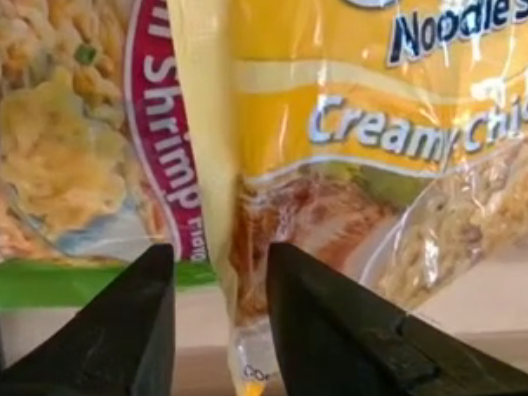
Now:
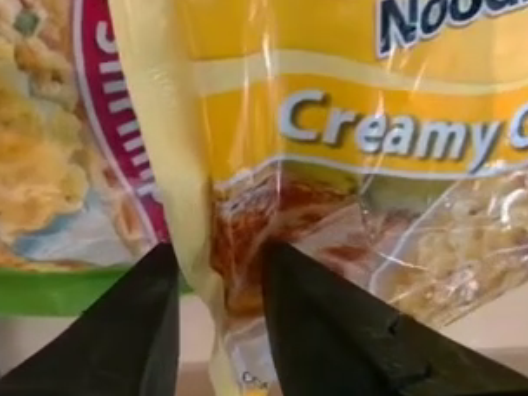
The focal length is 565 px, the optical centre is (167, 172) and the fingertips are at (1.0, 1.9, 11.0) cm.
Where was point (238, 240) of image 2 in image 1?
[259, 235]
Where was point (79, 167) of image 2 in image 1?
[119, 177]
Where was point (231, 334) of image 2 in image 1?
[241, 329]
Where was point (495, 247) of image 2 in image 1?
[450, 237]
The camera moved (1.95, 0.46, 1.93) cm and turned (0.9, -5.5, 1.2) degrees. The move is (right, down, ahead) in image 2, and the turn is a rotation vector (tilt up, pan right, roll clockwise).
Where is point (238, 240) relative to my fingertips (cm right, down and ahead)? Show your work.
In image 1: (259, 235)
Lens distortion: small
With the camera's turn undone = (259, 235) rotated by (-0.9, 5.5, -1.2) degrees = (317, 243)
Parallax in x = 317 - 238 = 79 px
Pixels from centre = 317 - 167 = 150 px
Depth = (focal length * move right - pixels from centre * move ahead) / parallax = (565 * 1.95 - 150 * 1.93) / 79 = (1101.75 - 289.5) / 79 = 812.25 / 79 = 10.3 cm
Right of the camera = (x - centre x) * depth / focal length = (238 - 167) * 10.3 / 565 = 1.3 cm
Down from the camera = (y - centre y) * depth / focal length = (240 - 172) * 10.3 / 565 = 1.2 cm
From the fingertips = (right, down, depth) - fingertips = (1.3, 1.2, 10.3) - (1.0, 1.9, 11.0) = (0.3, -0.7, -0.7) cm
Would closing now pinch that exact spot? yes
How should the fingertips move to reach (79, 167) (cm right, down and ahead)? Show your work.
In image 1: (119, 177)
Lens distortion: small
With the camera's turn undone = (119, 177) rotated by (-0.9, 5.5, -1.2) degrees = (174, 186)
Parallax in x = 174 - 79 = 95 px
Pixels from centre = 174 - 167 = 7 px
Depth = (focal length * move right - pixels from centre * move ahead) / parallax = (565 * 1.95 - 7 * 1.93) / 95 = (1101.75 - 13.51) / 95 = 1088.24 / 95 = 11.5 cm
Right of the camera = (x - centre x) * depth / focal length = (79 - 167) * 11.5 / 565 = -1.8 cm
Down from the camera = (y - centre y) * depth / focal length = (167 - 172) * 11.5 / 565 = -0.1 cm
From the fingertips = (right, down, depth) - fingertips = (-1.8, -0.1, 11.5) - (1.0, 1.9, 11.0) = (-2.8, -2.0, 0.5) cm
Would closing now pinch that exact spot? maybe
